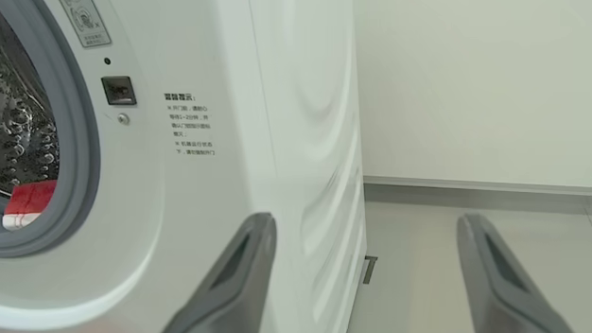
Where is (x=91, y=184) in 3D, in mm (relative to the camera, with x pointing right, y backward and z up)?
(-172, -412, -16)

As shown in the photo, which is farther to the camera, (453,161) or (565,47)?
(453,161)

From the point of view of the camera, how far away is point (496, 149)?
917 millimetres

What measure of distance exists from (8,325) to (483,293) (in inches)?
21.75

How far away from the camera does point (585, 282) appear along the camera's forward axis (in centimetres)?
75.4

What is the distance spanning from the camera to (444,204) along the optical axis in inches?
41.79

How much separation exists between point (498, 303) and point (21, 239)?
1.595 feet

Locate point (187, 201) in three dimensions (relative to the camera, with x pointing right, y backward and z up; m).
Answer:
(-0.083, -0.366, -0.028)

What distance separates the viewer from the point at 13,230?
0.463 m

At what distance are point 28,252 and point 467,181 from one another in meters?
0.796

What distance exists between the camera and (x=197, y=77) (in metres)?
0.323

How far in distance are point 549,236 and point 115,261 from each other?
2.722ft

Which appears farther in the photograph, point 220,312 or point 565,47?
point 565,47

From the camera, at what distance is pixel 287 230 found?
426 millimetres

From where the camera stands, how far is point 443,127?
36.74 inches

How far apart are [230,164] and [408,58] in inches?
25.63

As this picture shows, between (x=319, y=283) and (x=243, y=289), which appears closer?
(x=243, y=289)

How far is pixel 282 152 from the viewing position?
41.3 centimetres

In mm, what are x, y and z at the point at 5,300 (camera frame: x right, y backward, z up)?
(-310, -511, -144)

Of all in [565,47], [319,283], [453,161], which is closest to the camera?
[319,283]

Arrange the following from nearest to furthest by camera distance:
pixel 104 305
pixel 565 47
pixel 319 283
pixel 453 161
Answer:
pixel 104 305 < pixel 319 283 < pixel 565 47 < pixel 453 161

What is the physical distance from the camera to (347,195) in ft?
2.250

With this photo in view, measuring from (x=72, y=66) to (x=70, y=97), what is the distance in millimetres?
23
